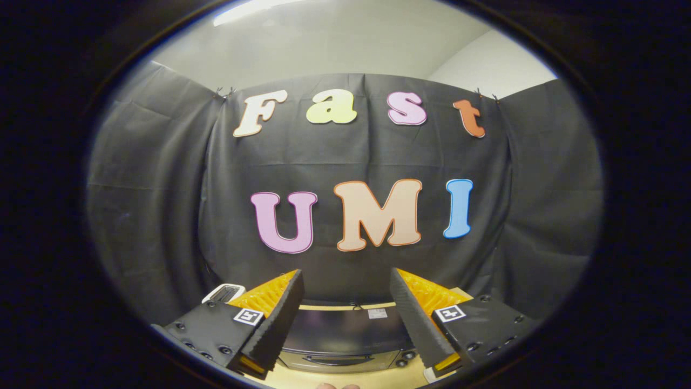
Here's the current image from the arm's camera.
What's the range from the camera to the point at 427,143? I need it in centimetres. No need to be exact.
68
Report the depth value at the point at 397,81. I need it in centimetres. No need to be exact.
68
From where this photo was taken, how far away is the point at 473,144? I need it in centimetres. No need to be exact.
70
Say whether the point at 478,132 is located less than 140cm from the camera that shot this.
Yes
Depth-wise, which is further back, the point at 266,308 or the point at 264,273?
point at 264,273
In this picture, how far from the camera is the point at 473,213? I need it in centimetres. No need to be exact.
70
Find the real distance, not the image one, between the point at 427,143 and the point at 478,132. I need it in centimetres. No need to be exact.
38
